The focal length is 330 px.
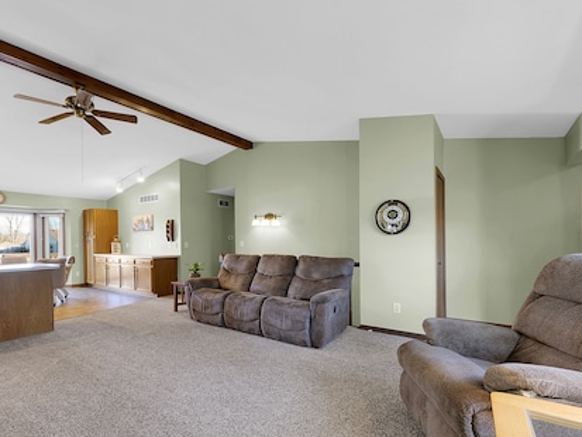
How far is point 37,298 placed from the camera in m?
3.72

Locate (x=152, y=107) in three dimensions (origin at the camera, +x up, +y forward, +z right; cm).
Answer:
(150, 439, -192)

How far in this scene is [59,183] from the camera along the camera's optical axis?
6.72 m

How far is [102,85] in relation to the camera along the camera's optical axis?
3.74m

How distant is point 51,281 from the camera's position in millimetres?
3895

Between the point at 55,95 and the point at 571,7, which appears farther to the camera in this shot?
the point at 55,95

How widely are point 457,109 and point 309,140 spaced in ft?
7.39

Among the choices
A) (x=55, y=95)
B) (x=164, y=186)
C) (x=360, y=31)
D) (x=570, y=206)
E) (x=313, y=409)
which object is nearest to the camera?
(x=313, y=409)

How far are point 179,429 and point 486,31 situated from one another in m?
3.38

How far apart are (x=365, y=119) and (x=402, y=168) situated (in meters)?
0.79

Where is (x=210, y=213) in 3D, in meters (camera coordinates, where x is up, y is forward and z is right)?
(0.10, 7.31, -1.87)

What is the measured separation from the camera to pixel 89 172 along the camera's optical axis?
6412 millimetres

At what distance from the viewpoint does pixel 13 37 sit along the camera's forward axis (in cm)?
281

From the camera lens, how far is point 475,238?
15.9 feet

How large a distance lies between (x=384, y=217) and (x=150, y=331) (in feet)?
10.8

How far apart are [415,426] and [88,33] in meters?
3.90

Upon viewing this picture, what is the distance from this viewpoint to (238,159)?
21.4 feet

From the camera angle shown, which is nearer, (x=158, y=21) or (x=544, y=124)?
(x=158, y=21)

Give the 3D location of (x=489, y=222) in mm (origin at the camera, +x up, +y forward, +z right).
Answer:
(-73, 4820, 2582)

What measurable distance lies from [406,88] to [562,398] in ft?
9.57

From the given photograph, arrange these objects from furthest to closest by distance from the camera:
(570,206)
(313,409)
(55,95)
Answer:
(570,206) > (55,95) > (313,409)

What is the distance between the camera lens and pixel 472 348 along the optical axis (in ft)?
7.45
